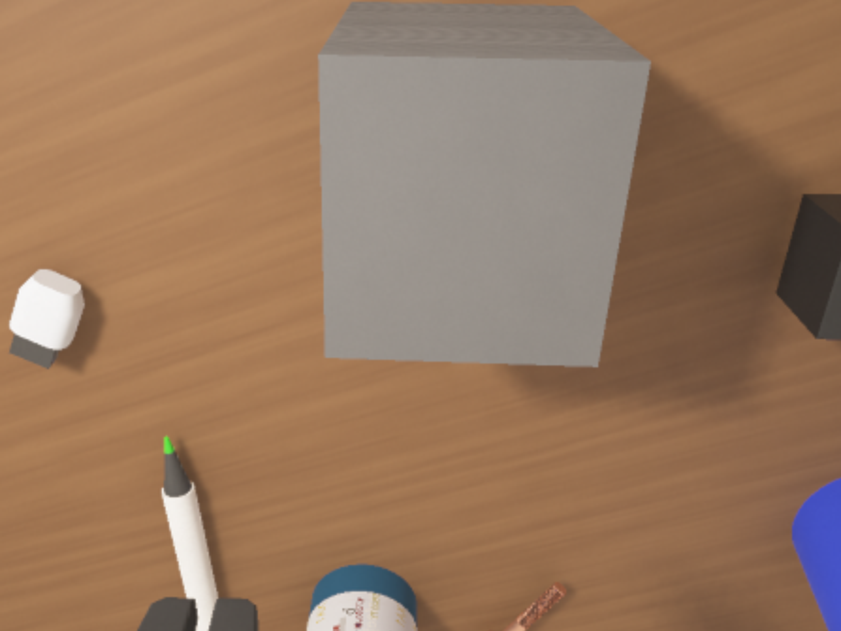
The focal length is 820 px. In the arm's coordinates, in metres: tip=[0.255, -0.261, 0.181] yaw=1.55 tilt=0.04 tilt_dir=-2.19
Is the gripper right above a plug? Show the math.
Plug: pixel (46, 317)
Where the gripper would land: (319, 230)
Error right in the picture: about -0.087 m
Error up in the picture: about -0.026 m
Picture right, in the arm's axes = (cos(yaw), sin(yaw)) = (cos(1.55), sin(1.55)) = (0.021, 1.000)
Picture up, in the arm's axes = (-sin(yaw), cos(yaw)) = (-1.000, 0.021)
Move = error right * picture right + error up * picture up = -0.087 * (0.021, 1.000) + (-0.026) * (-1.000, 0.021) = (0.024, -0.088) m
Goal = tip + move = (0.255, -0.261) + (0.024, -0.088) = (0.279, -0.349) m
Length of the move = sqrt(0.024^2 + (-0.088)^2) = 0.091 m
Lined up (within 0.02 m)? 0.091 >= 0.02, so no
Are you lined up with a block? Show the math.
Block: pixel (473, 181)
Where the gripper would land: (319, 230)
Error right in the picture: about 0.040 m
Error up in the picture: about 0.043 m
Picture right, in the arm's axes = (cos(yaw), sin(yaw)) = (cos(1.55), sin(1.55)) = (0.021, 1.000)
Picture up, in the arm's axes = (-sin(yaw), cos(yaw)) = (-1.000, 0.021)
Move = error right * picture right + error up * picture up = 0.040 * (0.021, 1.000) + 0.043 * (-1.000, 0.021) = (-0.042, 0.041) m
Goal = tip + move = (0.255, -0.261) + (-0.042, 0.041) = (0.213, -0.220) m
Length of the move = sqrt((-0.042)^2 + 0.041^2) = 0.059 m
Lined up (within 0.02 m)? 0.059 >= 0.02, so no
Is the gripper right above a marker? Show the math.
Marker: pixel (189, 539)
Where the gripper would land: (319, 230)
Error right in the picture: about -0.053 m
Error up in the picture: about -0.120 m
Picture right, in the arm's axes = (cos(yaw), sin(yaw)) = (cos(1.55), sin(1.55)) = (0.021, 1.000)
Picture up, in the arm's axes = (-sin(yaw), cos(yaw)) = (-1.000, 0.021)
Move = error right * picture right + error up * picture up = -0.053 * (0.021, 1.000) + (-0.120) * (-1.000, 0.021) = (0.119, -0.056) m
Goal = tip + move = (0.255, -0.261) + (0.119, -0.056) = (0.374, -0.317) m
Length of the move = sqrt(0.119^2 + (-0.056)^2) = 0.132 m
Lined up (within 0.02 m)? 0.132 >= 0.02, so no
